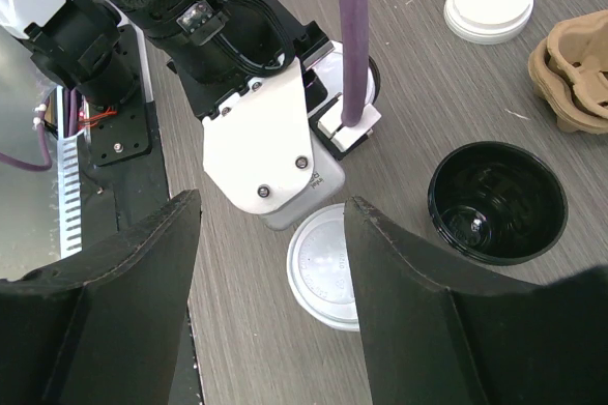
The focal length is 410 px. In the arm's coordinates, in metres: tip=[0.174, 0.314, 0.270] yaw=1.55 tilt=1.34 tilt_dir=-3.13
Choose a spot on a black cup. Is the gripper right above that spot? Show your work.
Black cup: pixel (496, 198)
Going straight down, the gripper lands at: (278, 222)
Gap right in the image ~ 0.158 m
Gap up in the image ~ 0.068 m
Image right, in the arm's axes = (cos(yaw), sin(yaw)) = (cos(1.55), sin(1.55)) = (0.021, 1.000)
Image up, in the arm's axes = (-sin(yaw), cos(yaw)) = (-1.000, 0.021)
Move = gap right * image right + gap up * image up = 0.158 * (0.021, 1.000) + 0.068 * (-1.000, 0.021) = (-0.065, 0.159) m
New position = tip + move = (0.174, 0.314) + (-0.065, 0.159) = (0.109, 0.473) m
Length of the move = sqrt((-0.065)**2 + 0.159**2) = 0.172 m
Lined up (within 0.02 m)? 0.172 >= 0.02, so no
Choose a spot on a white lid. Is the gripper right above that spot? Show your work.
White lid: pixel (489, 5)
Going straight down, the gripper lands at: (278, 222)
Gap right in the image ~ 0.204 m
Gap up in the image ~ 0.293 m
Image right, in the arm's axes = (cos(yaw), sin(yaw)) = (cos(1.55), sin(1.55)) = (0.021, 1.000)
Image up, in the arm's axes = (-sin(yaw), cos(yaw)) = (-1.000, 0.021)
Move = gap right * image right + gap up * image up = 0.204 * (0.021, 1.000) + 0.293 * (-1.000, 0.021) = (-0.289, 0.210) m
New position = tip + move = (0.174, 0.314) + (-0.289, 0.210) = (-0.115, 0.524) m
Length of the move = sqrt((-0.289)**2 + 0.210**2) = 0.357 m
Lined up (within 0.02 m)? 0.357 >= 0.02, so no
